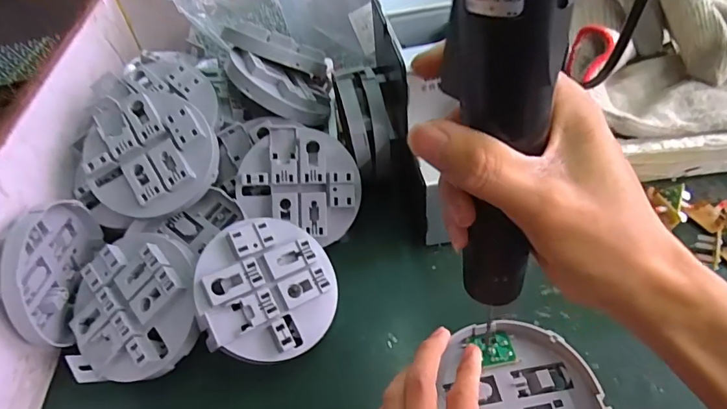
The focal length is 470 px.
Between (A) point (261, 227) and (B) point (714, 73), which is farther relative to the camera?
(B) point (714, 73)

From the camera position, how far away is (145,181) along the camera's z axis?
37.4 centimetres

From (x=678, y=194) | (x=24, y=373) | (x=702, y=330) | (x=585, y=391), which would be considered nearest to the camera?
(x=702, y=330)

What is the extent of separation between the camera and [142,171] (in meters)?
0.374

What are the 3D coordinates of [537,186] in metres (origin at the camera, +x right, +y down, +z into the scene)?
(0.068, -0.007, 0.183)

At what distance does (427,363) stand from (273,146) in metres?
0.212

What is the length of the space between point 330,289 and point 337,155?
0.369 feet

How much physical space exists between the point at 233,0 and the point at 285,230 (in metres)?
0.318

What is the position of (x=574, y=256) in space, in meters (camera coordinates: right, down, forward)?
(0.085, 0.021, 0.189)

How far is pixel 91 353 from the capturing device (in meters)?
0.339

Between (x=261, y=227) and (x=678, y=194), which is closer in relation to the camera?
(x=261, y=227)

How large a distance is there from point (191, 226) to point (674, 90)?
424 mm

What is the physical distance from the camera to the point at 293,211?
0.393 meters

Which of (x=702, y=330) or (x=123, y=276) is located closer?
(x=702, y=330)

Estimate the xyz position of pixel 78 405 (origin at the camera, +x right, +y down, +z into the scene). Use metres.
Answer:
(-0.201, 0.142, 0.331)

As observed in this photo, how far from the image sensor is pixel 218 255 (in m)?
0.330

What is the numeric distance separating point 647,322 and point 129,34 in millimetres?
625

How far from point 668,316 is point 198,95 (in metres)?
0.374

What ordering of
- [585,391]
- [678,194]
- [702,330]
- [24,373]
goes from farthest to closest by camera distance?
[678,194]
[24,373]
[585,391]
[702,330]

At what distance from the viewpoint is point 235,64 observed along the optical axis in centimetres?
40.6

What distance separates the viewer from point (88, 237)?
1.290 ft

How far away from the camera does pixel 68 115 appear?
1.395 feet

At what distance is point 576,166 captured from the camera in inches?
7.52
